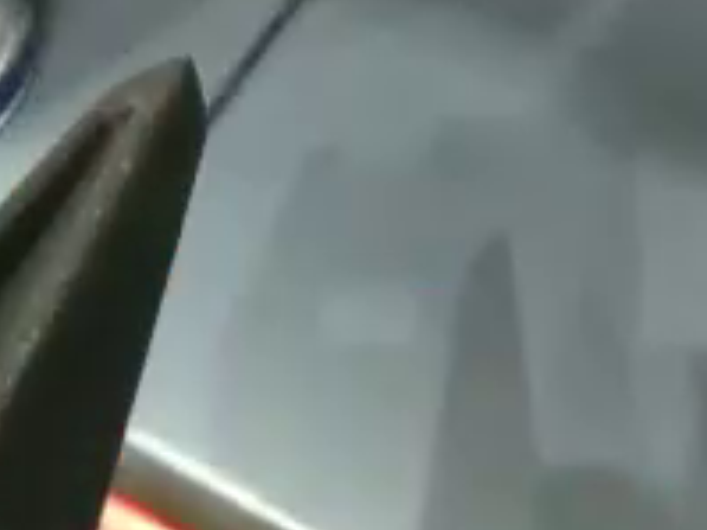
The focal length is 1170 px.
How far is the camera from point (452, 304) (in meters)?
0.250

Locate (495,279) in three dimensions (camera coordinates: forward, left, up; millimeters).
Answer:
(251, -31, -3)

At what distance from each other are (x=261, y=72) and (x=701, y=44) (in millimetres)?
106

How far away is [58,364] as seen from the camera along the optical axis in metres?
0.099

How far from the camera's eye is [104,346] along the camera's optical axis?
108 mm

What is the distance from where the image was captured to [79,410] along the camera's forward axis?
10.3 cm

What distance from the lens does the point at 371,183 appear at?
0.263 metres

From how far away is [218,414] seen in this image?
0.803 ft

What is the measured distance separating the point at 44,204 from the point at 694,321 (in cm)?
16.8

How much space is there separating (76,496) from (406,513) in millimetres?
140

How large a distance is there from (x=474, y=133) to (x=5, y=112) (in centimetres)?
10.4

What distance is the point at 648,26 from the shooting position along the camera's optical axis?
274 mm

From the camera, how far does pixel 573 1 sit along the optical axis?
10.95 inches

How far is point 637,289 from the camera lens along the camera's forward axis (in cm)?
24.8

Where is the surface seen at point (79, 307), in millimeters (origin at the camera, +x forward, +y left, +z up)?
(103, 22, -3)

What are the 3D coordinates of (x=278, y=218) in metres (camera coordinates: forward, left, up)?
(0.261, 0.015, 0.011)
